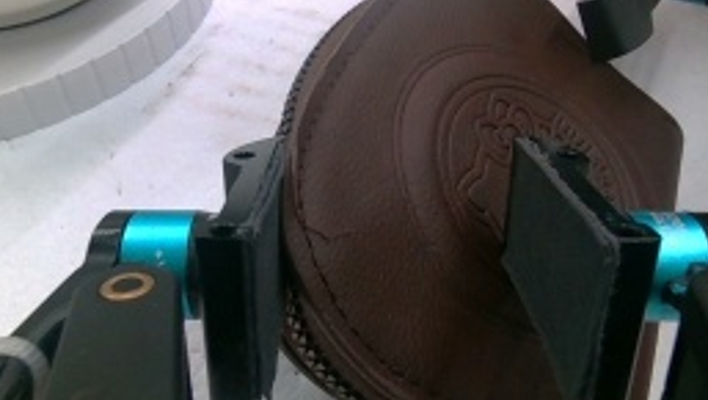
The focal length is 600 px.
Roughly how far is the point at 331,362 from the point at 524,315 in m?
0.04

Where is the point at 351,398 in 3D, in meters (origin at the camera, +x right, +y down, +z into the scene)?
(0.000, 0.030, 0.091)

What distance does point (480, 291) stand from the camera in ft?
0.33

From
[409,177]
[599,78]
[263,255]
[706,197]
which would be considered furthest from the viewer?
[706,197]

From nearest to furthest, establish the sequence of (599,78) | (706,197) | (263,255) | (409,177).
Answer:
1. (263,255)
2. (409,177)
3. (599,78)
4. (706,197)

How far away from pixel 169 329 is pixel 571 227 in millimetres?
52

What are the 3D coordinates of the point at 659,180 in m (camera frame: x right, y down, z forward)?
(0.071, -0.005, 0.140)

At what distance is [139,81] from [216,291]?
0.13 m

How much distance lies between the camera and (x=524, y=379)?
9.5 centimetres

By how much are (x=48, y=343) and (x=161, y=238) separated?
0.064 feet

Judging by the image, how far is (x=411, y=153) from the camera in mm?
102

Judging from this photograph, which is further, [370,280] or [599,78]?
[599,78]

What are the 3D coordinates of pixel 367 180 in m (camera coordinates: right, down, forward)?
(0.002, -0.003, 0.097)

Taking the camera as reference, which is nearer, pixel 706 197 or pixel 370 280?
pixel 370 280

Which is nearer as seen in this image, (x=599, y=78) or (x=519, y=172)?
(x=519, y=172)

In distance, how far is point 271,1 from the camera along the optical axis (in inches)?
8.59

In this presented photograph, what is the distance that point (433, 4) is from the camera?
4.68 inches

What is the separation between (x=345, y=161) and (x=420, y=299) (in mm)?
25

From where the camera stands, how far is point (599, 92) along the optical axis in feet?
0.46

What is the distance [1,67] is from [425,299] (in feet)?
0.48

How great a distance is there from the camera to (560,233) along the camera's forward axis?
0.08 meters

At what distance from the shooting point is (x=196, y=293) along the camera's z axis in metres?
0.08

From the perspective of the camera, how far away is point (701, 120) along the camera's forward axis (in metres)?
0.19
